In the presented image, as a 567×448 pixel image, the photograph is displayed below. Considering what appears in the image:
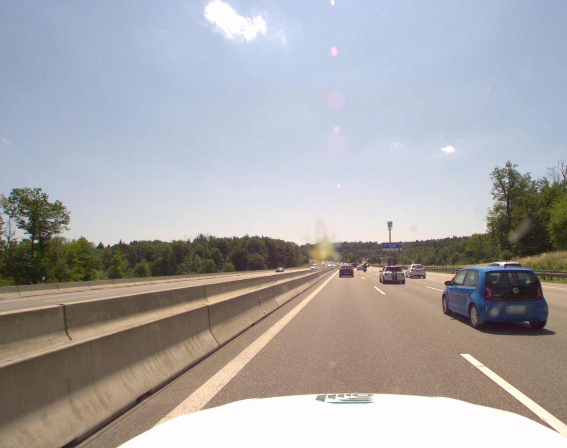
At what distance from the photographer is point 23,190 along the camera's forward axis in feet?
233

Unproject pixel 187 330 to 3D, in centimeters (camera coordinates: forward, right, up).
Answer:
(582, -147, -170)

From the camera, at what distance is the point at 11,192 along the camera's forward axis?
69257 mm

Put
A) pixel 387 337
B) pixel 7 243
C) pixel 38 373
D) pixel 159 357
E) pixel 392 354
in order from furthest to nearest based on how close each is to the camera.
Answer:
pixel 7 243 → pixel 387 337 → pixel 392 354 → pixel 159 357 → pixel 38 373

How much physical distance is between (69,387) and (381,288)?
19709mm

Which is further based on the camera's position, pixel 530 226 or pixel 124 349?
pixel 530 226

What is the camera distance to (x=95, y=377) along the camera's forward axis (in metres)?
3.71

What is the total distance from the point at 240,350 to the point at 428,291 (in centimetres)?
1443

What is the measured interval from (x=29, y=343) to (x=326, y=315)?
22.4ft

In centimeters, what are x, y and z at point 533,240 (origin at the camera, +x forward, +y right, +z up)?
(5811, 4599, -281)

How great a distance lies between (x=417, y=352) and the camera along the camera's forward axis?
5.52 metres

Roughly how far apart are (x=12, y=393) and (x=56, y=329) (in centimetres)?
389

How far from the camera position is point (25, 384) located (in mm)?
3000

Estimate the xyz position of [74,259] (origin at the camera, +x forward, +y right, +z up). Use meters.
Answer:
(87.84, -45.72, -8.45)

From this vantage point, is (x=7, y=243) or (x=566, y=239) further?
(x=7, y=243)

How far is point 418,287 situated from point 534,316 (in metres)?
15.5

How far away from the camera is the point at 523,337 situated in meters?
6.29

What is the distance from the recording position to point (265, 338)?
7346 mm

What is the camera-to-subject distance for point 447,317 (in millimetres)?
8976

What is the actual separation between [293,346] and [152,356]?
103 inches

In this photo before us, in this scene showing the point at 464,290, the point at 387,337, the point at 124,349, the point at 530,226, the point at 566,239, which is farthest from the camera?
the point at 530,226

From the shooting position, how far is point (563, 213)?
133 ft

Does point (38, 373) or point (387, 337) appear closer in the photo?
point (38, 373)
